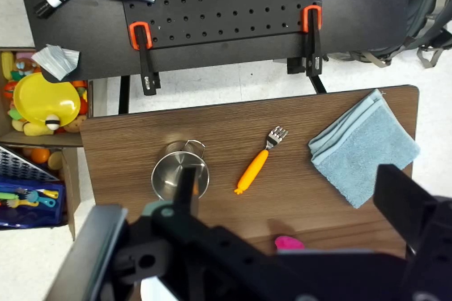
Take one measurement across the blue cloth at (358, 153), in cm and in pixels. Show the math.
Real size ≈ 16.4 cm
Opposite edges: (327, 180), (398, 122)
Size in the image = √((398 − 327)² + (180 − 122)²) = 92 px
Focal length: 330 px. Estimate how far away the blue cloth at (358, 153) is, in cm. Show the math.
Depth = focal length × real size / size in the image = 330 × 16.4 / 92 = 58.8 cm
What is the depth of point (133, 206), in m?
0.627
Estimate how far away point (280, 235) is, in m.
0.685
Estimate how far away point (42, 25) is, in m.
0.494
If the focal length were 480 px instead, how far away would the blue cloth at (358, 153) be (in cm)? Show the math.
Depth = focal length × real size / size in the image = 480 × 16.4 / 92 = 85.6 cm
